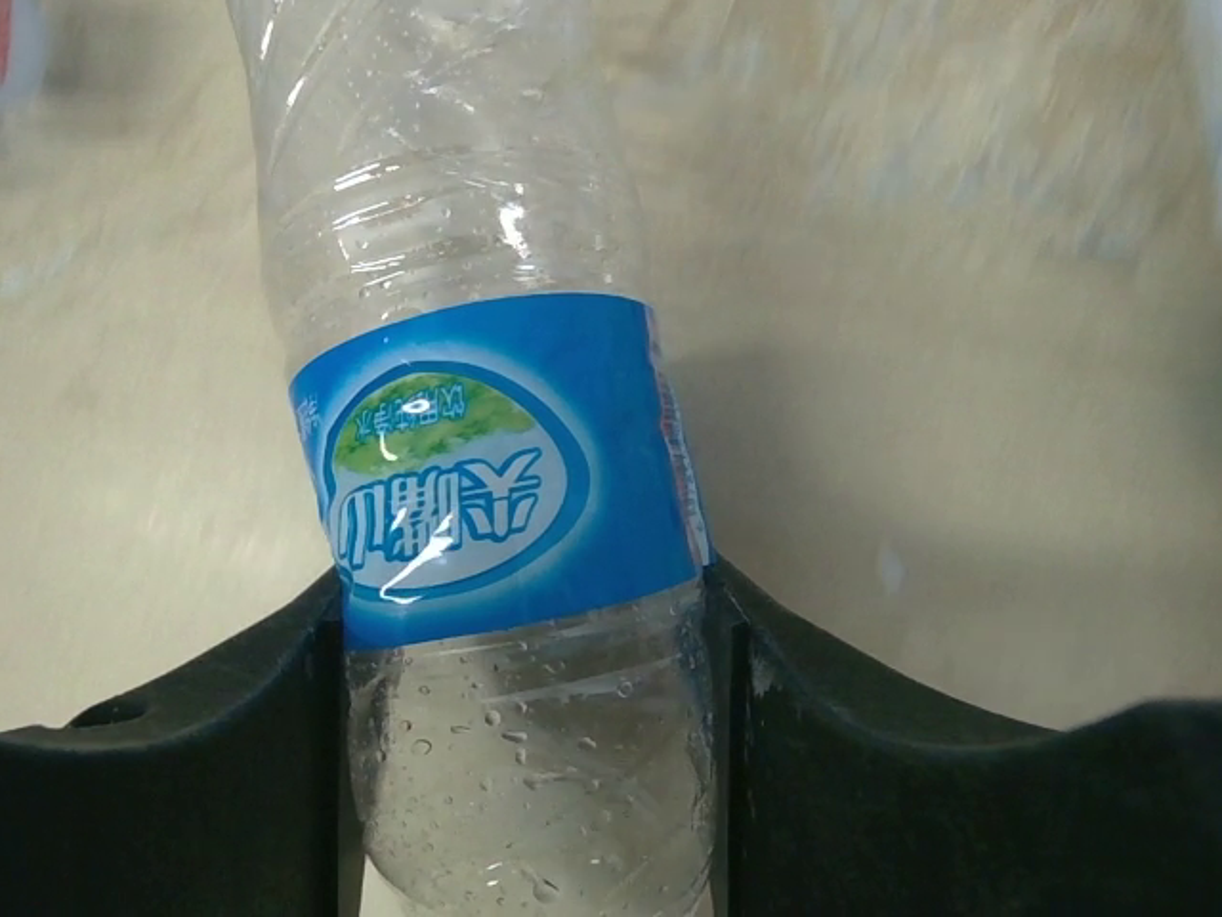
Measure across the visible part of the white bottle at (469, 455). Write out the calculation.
Actual span ≈ 5.0 cm
Opposite edges: (315, 483), (676, 419)
Apparent span = sqrt((676 - 315)^2 + (483 - 419)^2) = 367 px
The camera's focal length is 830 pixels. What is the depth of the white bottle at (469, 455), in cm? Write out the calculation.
Depth = focal length * actual span / apparent span = 830 * 5.0 / 367 = 11.3 cm
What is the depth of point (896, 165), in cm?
15.1
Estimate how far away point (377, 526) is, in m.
0.103
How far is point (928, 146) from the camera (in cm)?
15.0
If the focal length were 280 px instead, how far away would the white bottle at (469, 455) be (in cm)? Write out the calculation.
Depth = focal length * actual span / apparent span = 280 * 5.0 / 367 = 3.8 cm
